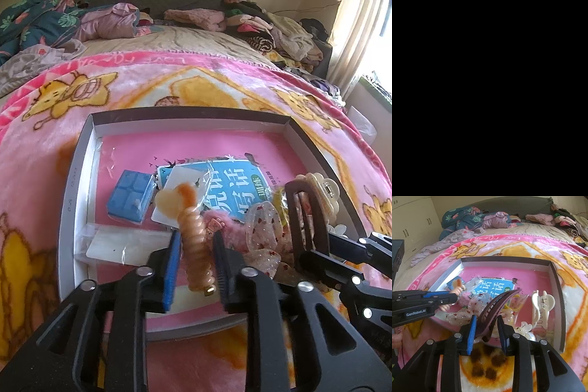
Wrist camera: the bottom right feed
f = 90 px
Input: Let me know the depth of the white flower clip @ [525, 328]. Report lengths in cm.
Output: ~11.2 cm
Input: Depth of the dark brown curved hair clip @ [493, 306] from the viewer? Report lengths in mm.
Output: ~127 mm
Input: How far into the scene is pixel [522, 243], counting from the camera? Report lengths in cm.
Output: ~40.2 cm
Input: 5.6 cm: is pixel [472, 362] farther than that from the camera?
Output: Yes
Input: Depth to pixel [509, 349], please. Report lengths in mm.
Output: ~66 mm
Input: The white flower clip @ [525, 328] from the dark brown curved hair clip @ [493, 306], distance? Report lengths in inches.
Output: ~2.1 in
